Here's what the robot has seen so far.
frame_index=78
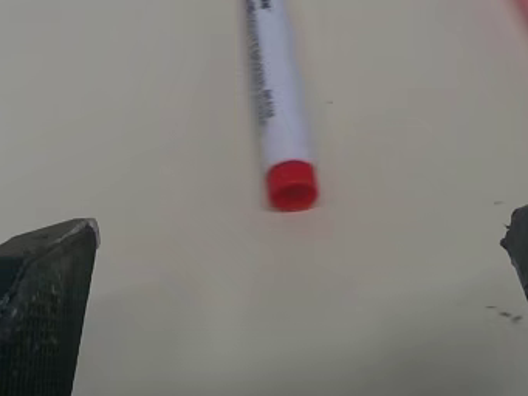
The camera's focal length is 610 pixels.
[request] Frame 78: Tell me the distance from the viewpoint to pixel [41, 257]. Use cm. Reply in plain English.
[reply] It's roughly 7.9 centimetres from the lens.
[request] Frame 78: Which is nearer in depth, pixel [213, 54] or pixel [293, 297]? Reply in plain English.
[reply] Pixel [293, 297], it seems.
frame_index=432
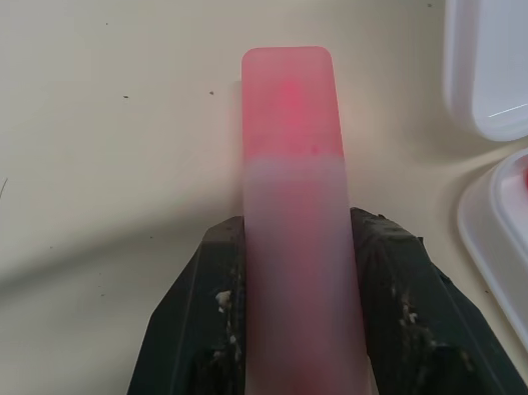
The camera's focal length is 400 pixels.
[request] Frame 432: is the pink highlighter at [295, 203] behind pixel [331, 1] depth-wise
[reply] nope
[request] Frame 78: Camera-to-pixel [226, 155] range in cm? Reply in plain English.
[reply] Roughly 16.2 centimetres from the viewpoint.
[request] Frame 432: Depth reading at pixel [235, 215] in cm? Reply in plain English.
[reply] It's roughly 9.2 centimetres from the lens.
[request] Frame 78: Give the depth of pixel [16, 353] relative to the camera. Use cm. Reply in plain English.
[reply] Estimated at 6.9 centimetres.
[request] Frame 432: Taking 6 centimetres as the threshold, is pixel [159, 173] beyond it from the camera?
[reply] yep
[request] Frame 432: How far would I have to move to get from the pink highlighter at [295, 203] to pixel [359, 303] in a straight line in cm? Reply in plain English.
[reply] Straight line: 2.7 centimetres.
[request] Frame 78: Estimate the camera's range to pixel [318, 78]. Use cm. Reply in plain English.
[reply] 18.0 centimetres, roughly.
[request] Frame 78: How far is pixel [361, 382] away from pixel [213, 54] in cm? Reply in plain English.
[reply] My estimate is 10.8 centimetres.
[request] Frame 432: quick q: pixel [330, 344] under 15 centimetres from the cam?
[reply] yep
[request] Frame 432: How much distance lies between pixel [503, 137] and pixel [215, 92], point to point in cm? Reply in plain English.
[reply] I'd say 7.9 centimetres.
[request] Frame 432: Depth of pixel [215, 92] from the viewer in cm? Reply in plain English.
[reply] 11.1 centimetres, roughly.
